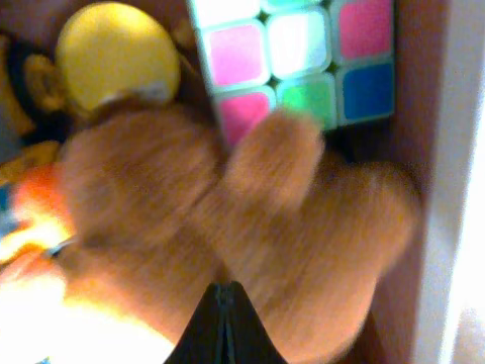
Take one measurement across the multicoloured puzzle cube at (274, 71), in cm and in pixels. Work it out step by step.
Real size ≈ 5.6 cm
Edges: (204, 72), (393, 70)
Size in pixels = √((393 - 204)² + (72 - 70)²) = 189 px
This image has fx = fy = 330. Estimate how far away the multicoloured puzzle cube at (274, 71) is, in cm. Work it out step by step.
Depth = focal length · real size / size in pixels = 330 · 5.6 / 189 = 9.8 cm
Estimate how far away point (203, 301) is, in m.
0.080
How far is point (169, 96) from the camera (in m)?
0.141
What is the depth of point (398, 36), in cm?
9.3
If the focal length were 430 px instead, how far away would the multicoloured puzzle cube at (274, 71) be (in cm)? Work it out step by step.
Depth = focal length · real size / size in pixels = 430 · 5.6 / 189 = 12.7 cm
